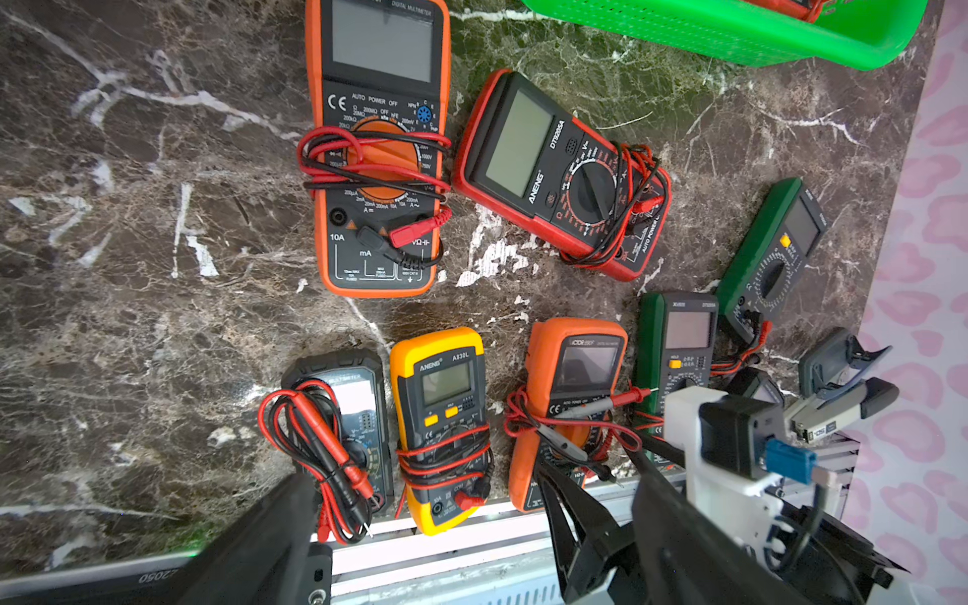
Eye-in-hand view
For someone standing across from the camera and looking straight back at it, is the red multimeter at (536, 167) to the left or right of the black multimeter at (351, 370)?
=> Left.
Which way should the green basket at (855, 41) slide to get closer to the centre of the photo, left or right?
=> Left.
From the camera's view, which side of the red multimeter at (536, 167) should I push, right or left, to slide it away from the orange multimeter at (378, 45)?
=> Left.
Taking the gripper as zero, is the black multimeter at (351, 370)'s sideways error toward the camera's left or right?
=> Left.
